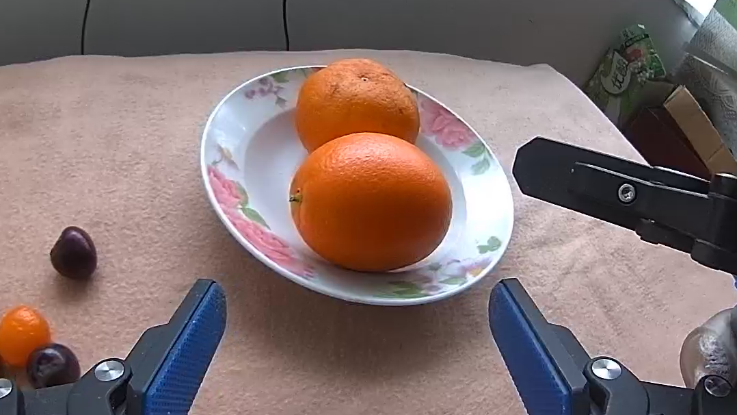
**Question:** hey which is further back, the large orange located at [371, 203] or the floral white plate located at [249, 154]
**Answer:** The floral white plate.

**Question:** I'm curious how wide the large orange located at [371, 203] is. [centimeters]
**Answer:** Approximately 7.1 cm.

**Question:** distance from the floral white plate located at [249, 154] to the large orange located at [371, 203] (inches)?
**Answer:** Approximately 3.6 in.

